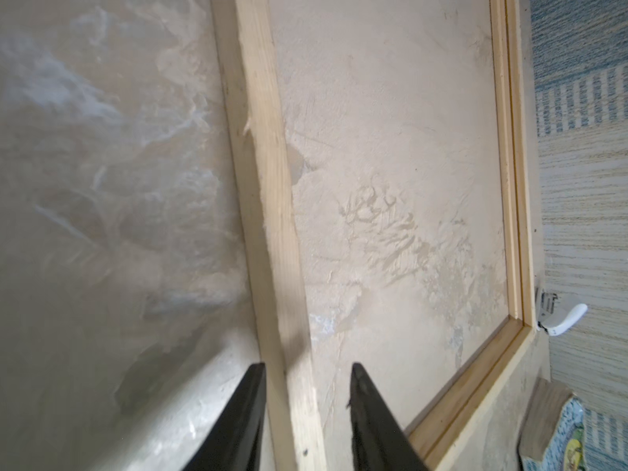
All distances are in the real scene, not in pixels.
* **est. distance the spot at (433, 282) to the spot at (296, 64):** 17 cm
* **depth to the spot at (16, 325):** 7 cm
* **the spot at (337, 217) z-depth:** 15 cm
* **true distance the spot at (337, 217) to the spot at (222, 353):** 8 cm
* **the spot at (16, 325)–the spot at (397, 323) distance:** 18 cm
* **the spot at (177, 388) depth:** 10 cm
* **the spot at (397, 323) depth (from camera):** 18 cm
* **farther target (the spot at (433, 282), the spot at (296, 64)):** the spot at (433, 282)
